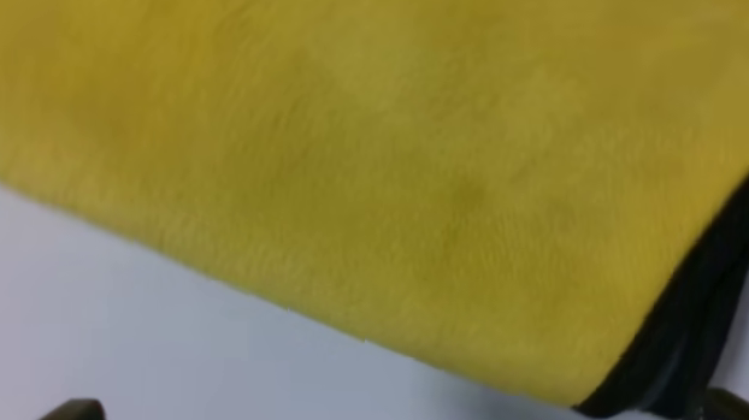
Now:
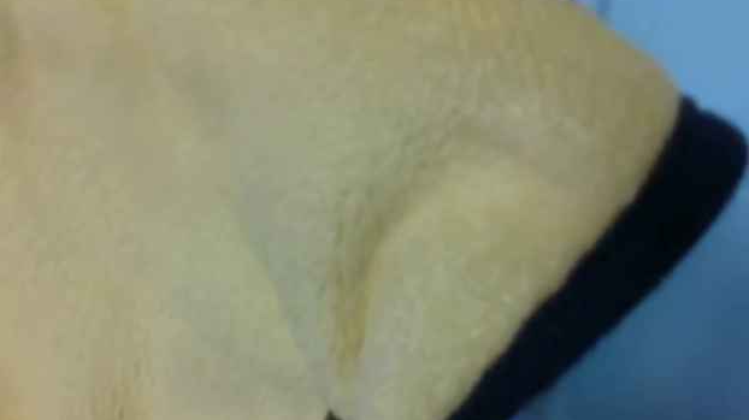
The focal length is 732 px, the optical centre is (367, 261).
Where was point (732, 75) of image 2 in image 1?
out of view
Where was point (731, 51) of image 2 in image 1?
out of view
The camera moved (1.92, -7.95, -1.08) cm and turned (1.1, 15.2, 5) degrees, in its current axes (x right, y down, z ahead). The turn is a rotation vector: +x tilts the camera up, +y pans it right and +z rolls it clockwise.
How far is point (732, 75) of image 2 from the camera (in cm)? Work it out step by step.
Same point in image 1: out of view, so can't triangulate
Depth by eye ~ 21.6 cm
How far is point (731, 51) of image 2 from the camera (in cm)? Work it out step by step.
Same point in image 1: out of view, so can't triangulate
Depth by eye ~ 21.5 cm
